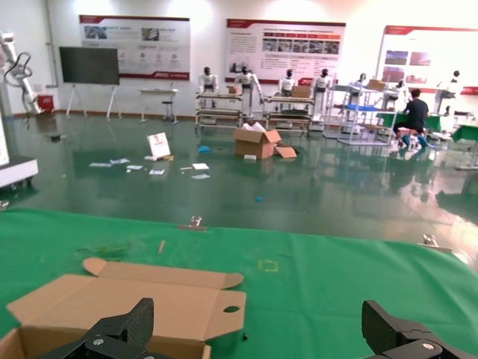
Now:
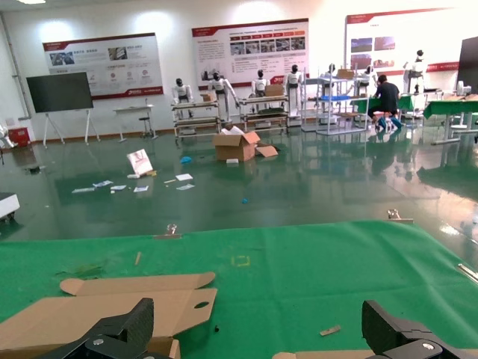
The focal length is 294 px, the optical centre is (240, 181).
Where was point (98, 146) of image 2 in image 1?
[118, 123]
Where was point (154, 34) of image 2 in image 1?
[188, 20]
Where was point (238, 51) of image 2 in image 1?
[270, 47]
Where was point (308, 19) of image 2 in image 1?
[345, 24]
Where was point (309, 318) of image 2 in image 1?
[344, 341]
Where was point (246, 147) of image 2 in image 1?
[265, 145]
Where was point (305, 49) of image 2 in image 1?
[337, 54]
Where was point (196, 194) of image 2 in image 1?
[211, 185]
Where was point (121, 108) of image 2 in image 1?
[146, 88]
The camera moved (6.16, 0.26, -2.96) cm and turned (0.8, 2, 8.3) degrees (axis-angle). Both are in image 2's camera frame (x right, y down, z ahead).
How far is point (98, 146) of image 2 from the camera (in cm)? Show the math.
Match in image 1: (118, 123)
Lens distortion: small
With the camera's turn undone = (118, 123) rotated by (-0.8, -2, -8.3) degrees = (99, 146)
Parallax in x = 99 - 98 = 1 px, too small to triangulate
Depth by eye ~ 633.6 cm
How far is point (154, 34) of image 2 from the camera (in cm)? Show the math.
Match in image 1: (188, 20)
Lens distortion: small
With the camera's turn undone = (188, 20) rotated by (-0.8, -2, -8.3) degrees = (155, 34)
Parallax in x = 155 - 154 = 1 px, too small to triangulate
Depth by eye ~ 649.0 cm
